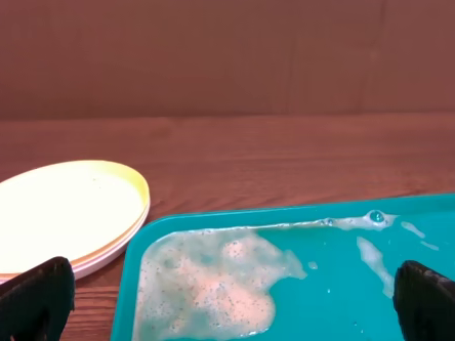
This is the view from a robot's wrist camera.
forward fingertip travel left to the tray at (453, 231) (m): 0.213
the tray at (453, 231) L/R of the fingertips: right
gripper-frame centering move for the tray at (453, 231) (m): right by 0.234, down by 0.156
